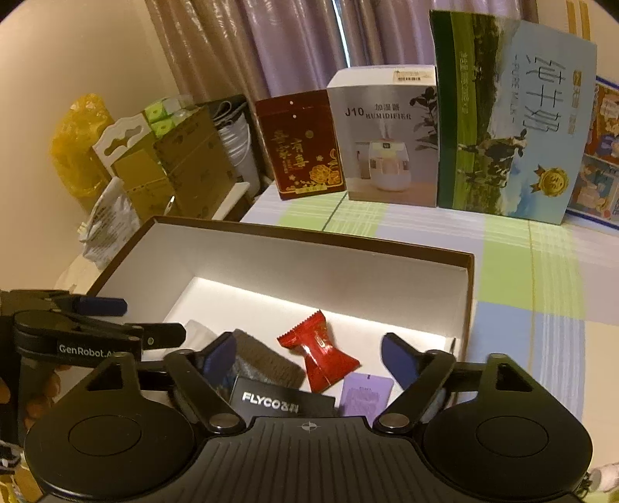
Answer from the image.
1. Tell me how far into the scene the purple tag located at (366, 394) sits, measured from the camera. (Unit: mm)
Around 234 mm
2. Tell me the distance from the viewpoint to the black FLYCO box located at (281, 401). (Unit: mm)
Around 204 mm
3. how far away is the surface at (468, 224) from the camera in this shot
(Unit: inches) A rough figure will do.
Around 14 in
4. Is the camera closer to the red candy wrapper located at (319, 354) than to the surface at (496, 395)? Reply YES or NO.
NO
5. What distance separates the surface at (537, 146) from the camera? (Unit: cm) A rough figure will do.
Around 25 cm
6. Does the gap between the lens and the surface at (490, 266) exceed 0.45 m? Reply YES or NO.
NO
